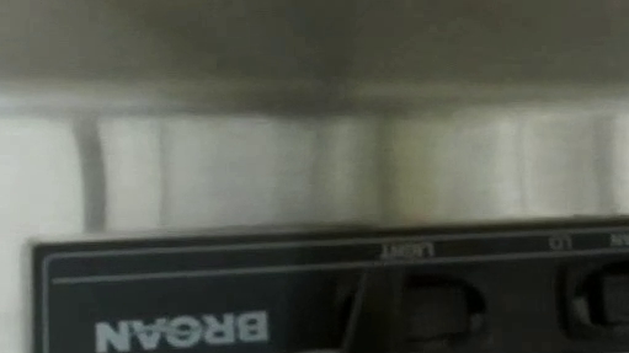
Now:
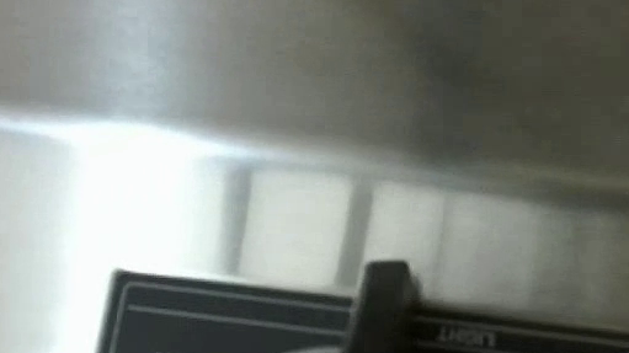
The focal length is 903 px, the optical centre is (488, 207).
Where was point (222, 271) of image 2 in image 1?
[141, 226]
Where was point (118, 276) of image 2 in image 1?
[34, 249]
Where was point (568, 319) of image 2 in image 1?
[493, 218]
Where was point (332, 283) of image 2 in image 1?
[265, 221]
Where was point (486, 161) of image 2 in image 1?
[398, 84]
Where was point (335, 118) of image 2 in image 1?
[252, 57]
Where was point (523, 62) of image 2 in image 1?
out of view
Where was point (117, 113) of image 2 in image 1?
out of view
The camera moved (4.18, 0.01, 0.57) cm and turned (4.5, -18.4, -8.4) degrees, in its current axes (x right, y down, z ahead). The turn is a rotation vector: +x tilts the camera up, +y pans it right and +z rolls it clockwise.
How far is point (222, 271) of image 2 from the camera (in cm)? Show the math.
Same point in image 1: (141, 226)
Lens distortion: small
With the camera's turn undone = (141, 226) rotated by (-4.5, 18.4, 8.4) degrees = (441, 267)
Shift in x = 441 − 222 = 219 px
Pixels from centre = 441 − 488 = -47 px
Depth = (focal length × move right − pixels from centre × move ahead) ÷ shift = (903 × 4.18 − (-47) × 0.57) ÷ 219 = (3774.54 − (-26.79)) ÷ 219 = 3801.33 ÷ 219 = 17.4 cm
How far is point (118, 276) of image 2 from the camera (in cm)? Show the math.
Same point in image 1: (34, 249)
Lens distortion: small
With the camera's turn undone = (34, 249) rotated by (-4.5, 18.4, 8.4) degrees = (349, 273)
Shift in x = 349 − 118 = 231 px
Pixels from centre = 349 − 488 = -139 px
Depth = (focal length × move right − pixels from centre × move ahead) ÷ shift = (903 × 4.18 − (-139) × 0.57) ÷ 231 = (3774.54 − (-79.23)) ÷ 231 = 3853.77 ÷ 231 = 16.7 cm
